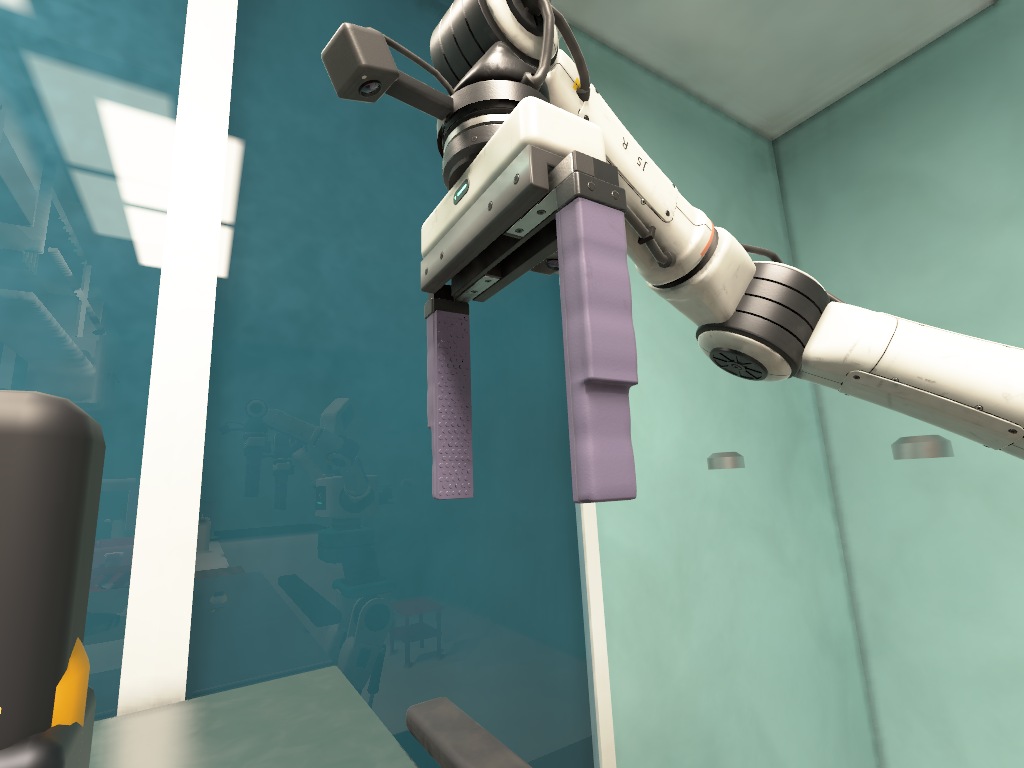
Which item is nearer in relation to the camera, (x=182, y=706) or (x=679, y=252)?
(x=679, y=252)

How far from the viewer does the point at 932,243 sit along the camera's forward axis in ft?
6.127

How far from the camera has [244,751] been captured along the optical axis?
0.573 meters

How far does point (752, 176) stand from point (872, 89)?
0.543 m

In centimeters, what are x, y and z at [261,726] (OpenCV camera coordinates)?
(-32.6, 44.6, 63.3)

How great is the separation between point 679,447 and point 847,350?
1336 mm

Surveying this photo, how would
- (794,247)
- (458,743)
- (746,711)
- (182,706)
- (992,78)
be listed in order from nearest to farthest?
(458,743), (182,706), (746,711), (992,78), (794,247)

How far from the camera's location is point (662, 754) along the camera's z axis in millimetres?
1353

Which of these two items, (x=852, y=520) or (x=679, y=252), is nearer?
(x=679, y=252)

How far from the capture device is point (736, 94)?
2130 mm

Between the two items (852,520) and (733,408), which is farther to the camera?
(852,520)

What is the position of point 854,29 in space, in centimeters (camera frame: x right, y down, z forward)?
(129.7, -134.2, 184.0)

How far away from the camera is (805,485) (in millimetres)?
2003

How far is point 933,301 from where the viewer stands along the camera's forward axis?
185.4 cm

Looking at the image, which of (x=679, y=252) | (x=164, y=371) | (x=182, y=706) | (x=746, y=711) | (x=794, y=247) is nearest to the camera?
(x=679, y=252)

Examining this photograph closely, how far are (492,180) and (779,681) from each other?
2055 mm

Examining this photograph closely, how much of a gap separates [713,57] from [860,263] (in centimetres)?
105.1

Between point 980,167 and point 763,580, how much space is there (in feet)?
5.544

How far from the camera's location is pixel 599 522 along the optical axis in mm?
1392

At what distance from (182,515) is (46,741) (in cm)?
85.3

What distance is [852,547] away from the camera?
2030 mm

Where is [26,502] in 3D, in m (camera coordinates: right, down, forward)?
(-0.071, 0.017, 0.071)

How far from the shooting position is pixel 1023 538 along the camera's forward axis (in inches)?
63.44
